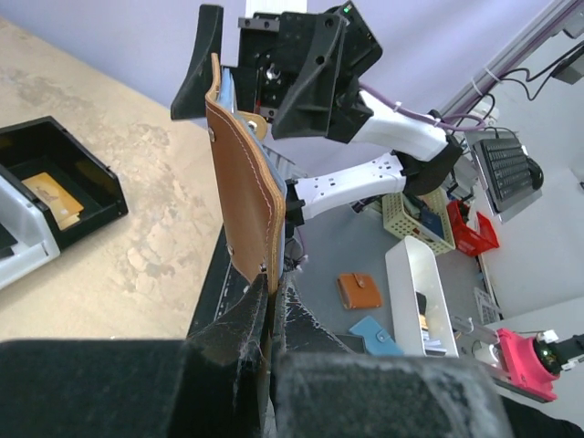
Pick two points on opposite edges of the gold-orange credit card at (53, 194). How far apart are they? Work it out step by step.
Real span ≈ 8.6 cm
Edges: (36, 175), (71, 215)
Apparent span = √((71 − 36)² + (215 − 175)²) = 53 px
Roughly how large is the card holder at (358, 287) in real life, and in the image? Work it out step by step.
Real span ≈ 8.1 cm
Edges: (358, 273), (360, 308)
Apparent span = √((360 − 358)² + (308 − 273)²) = 35 px
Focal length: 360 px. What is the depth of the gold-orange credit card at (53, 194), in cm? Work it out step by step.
Distance = focal length × real span / apparent span = 360 × 8.6 / 53 = 58.4 cm
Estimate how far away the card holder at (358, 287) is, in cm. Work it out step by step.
Distance = focal length × real span / apparent span = 360 × 8.1 / 35 = 83.3 cm
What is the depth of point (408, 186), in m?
0.643
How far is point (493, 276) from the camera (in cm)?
288.9
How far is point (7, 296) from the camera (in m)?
0.447
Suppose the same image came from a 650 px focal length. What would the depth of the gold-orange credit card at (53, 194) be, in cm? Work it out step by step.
Distance = focal length × real span / apparent span = 650 × 8.6 / 53 = 105.5 cm
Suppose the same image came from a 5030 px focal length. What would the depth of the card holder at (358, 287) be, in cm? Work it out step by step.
Distance = focal length × real span / apparent span = 5030 × 8.1 / 35 = 1164.1 cm
